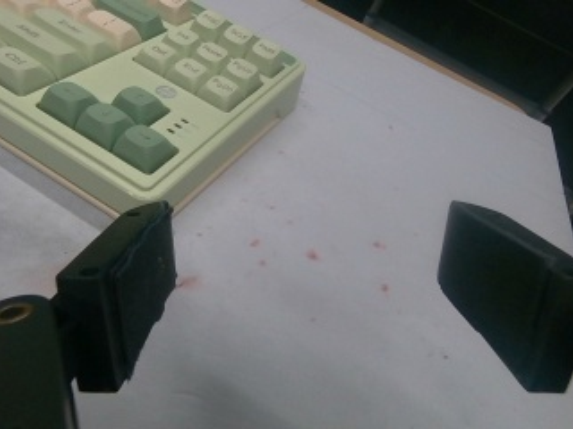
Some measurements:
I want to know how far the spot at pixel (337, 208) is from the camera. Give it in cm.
20.6 centimetres.
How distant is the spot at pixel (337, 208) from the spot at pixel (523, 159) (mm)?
217 millimetres.
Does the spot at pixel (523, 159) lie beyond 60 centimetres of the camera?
No.
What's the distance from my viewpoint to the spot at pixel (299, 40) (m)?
0.344 metres.
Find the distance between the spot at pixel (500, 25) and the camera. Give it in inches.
53.9 inches.
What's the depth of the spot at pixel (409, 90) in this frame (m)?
0.351 metres.
